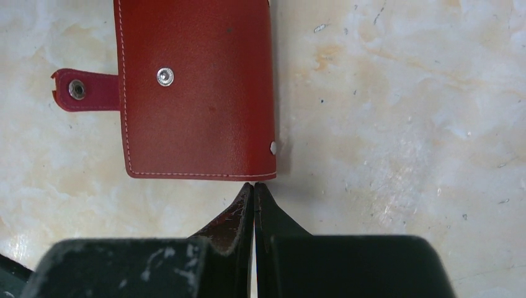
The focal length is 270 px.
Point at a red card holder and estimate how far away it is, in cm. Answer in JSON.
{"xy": [190, 87], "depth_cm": 13.1}
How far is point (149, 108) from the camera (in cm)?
13.6
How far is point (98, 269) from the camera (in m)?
0.031
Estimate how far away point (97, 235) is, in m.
0.183
